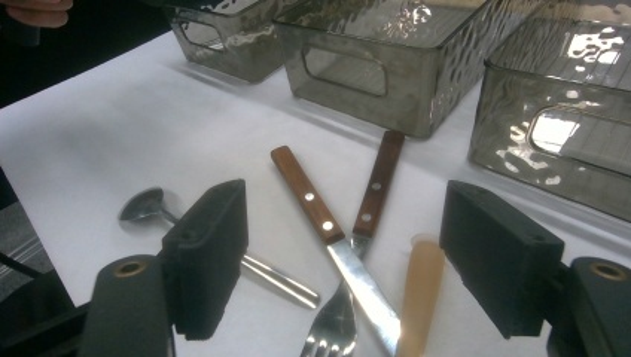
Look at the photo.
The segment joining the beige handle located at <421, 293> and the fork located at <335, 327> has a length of 4.7cm.
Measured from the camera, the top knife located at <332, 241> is 19.7cm away.
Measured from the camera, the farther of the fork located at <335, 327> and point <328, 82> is point <328, 82>.
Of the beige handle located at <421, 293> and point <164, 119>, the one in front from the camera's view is the beige handle located at <421, 293>.
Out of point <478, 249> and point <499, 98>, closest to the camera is point <478, 249>.
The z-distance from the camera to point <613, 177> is 17.1cm.
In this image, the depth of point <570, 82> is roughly 15.7cm.
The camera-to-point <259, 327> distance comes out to 17.6cm.
